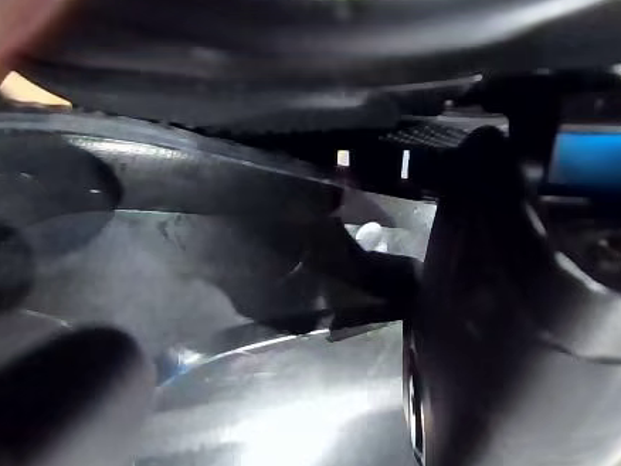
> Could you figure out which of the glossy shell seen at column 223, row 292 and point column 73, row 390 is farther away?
glossy shell seen at column 223, row 292
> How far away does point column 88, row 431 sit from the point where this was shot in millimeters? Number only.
64
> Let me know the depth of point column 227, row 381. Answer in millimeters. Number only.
113
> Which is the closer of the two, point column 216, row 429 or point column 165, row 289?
point column 165, row 289
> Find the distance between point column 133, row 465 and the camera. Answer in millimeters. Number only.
119
